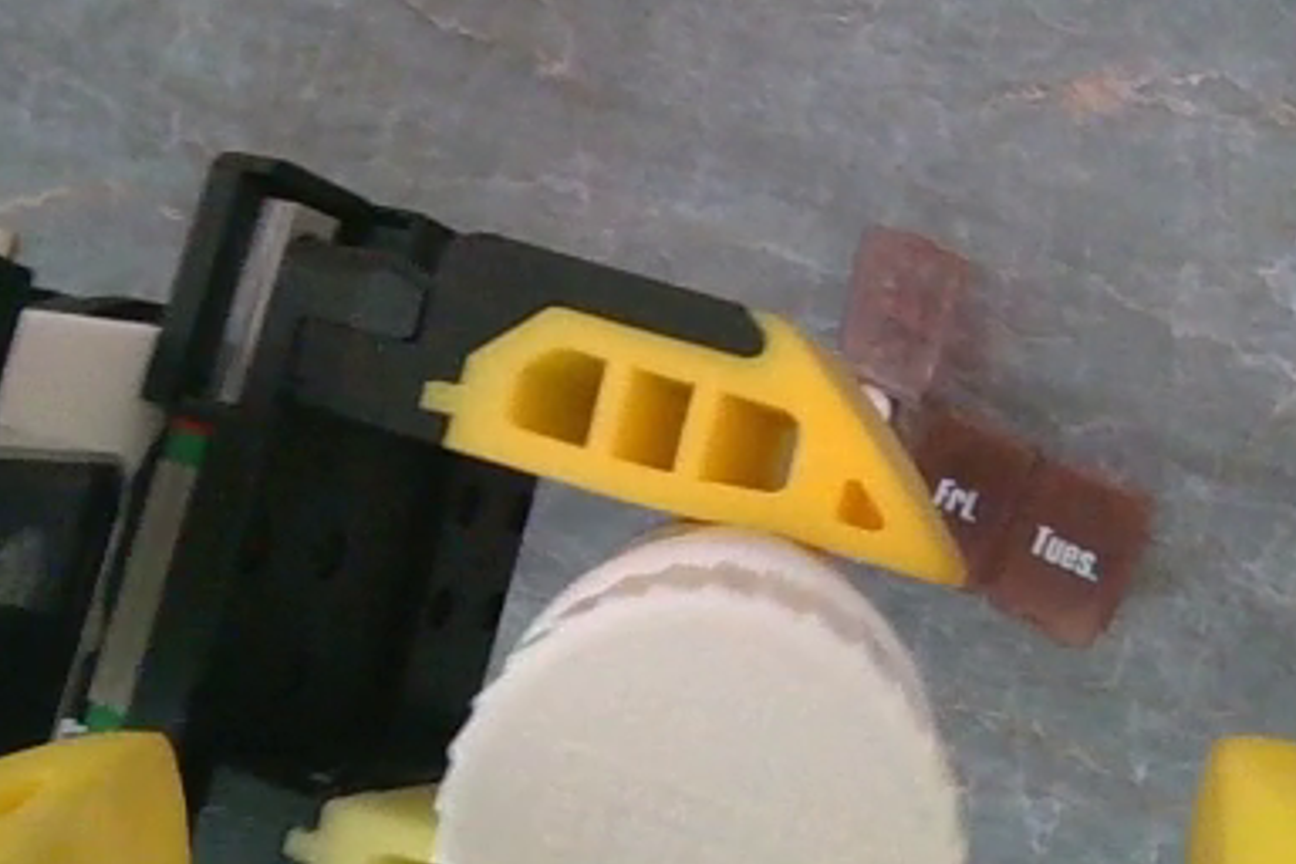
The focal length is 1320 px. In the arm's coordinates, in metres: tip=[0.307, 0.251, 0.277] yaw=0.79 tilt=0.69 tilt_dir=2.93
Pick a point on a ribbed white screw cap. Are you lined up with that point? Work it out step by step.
Ribbed white screw cap: at (700, 818)
Where the gripper would land if it went straight down: (715, 784)
Gap right in the picture: about -0.001 m
Gap up in the picture: about -0.003 m
Picture right, in the arm's axes = (cos(yaw), sin(yaw)) = (cos(0.79), sin(0.79)) = (0.704, 0.710)
Picture up, in the arm's axes = (-sin(yaw), cos(yaw)) = (-0.710, 0.704)
Move = gap right * picture right + gap up * picture up = -0.001 * (0.704, 0.710) + (-0.003) * (-0.710, 0.704) = (0.001, -0.003) m
Goal = tip + move = (0.307, 0.251) + (0.001, -0.003) = (0.308, 0.248) m
Length of the move = sqrt(0.001^2 + (-0.003)^2) = 0.003 m
Lined up (within 0.02 m)? 0.003 < 0.02, so yes
